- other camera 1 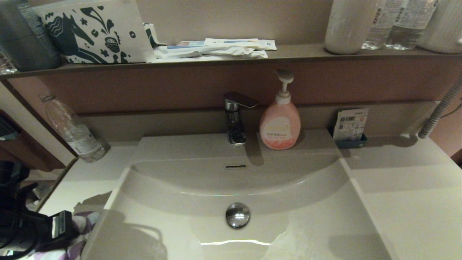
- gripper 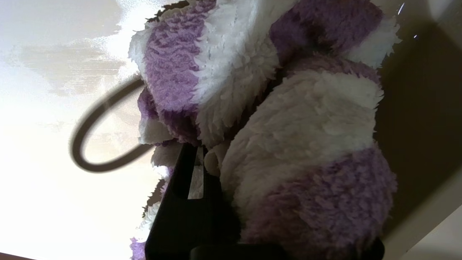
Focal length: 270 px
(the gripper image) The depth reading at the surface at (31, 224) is 17.0 cm.
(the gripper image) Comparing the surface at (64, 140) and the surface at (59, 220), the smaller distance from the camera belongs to the surface at (64, 140).
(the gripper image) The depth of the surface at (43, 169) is 15.2 cm.
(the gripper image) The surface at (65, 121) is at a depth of 13.9 cm.
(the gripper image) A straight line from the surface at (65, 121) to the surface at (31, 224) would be 8.5 cm long.
